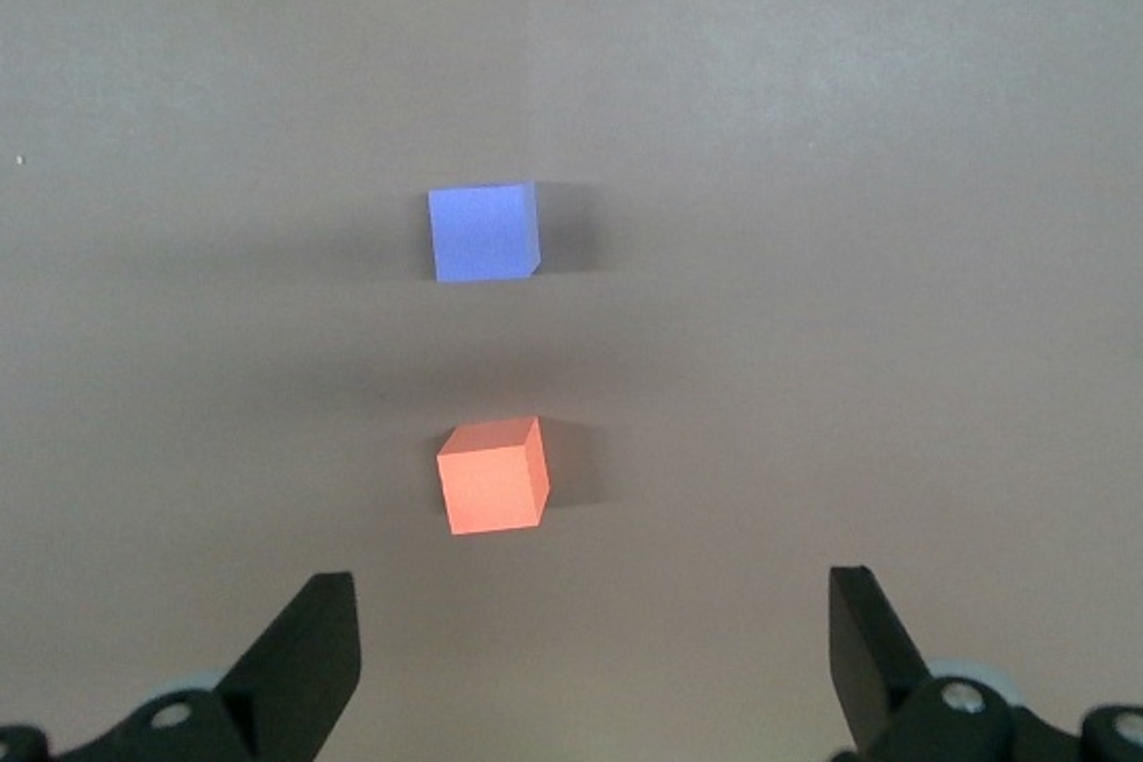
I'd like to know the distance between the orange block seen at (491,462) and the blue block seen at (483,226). Looks like 0.163m.
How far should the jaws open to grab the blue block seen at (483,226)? Close to 0.066m.
